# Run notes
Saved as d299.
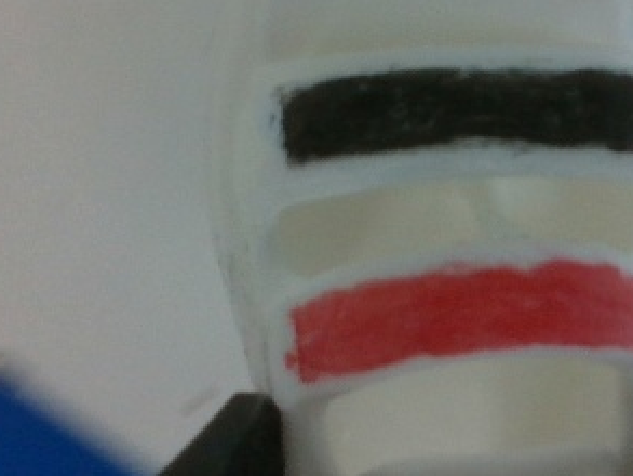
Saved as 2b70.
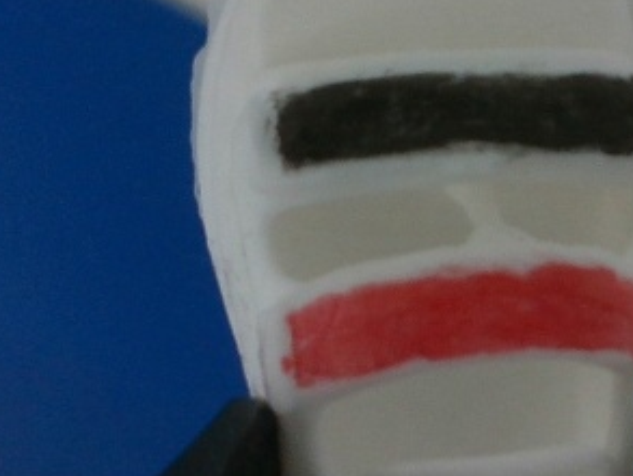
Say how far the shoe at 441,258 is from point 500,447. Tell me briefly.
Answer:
The shoe at 441,258 and point 500,447 are 2.0 centimeters apart.
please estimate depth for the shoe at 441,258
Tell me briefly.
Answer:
Seen from the camera, the shoe at 441,258 lies at a depth of 9.8 centimeters.
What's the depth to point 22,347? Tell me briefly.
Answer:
Looking through the camera, point 22,347 is about 18.4 centimeters away.
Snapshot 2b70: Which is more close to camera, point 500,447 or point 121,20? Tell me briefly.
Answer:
Checking point 500,447 against point 121,20, the one with less depth is point 500,447.
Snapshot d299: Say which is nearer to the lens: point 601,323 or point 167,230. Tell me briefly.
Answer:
Measured from the camera, the closer of point 601,323 and point 167,230 is point 601,323.
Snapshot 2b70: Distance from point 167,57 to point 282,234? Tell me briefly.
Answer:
Going straight from point 282,234 to point 167,57 covers 7.4 centimeters.
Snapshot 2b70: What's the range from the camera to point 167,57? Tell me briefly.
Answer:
In camera coordinates, point 167,57 has a depth of 16.7 centimeters.
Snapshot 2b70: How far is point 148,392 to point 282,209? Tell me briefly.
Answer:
Point 148,392 and point 282,209 are 9.1 centimeters apart.
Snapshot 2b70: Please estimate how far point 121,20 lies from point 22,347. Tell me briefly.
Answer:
The estimated distance from point 22,347 to point 121,20 is 6.2 centimeters.
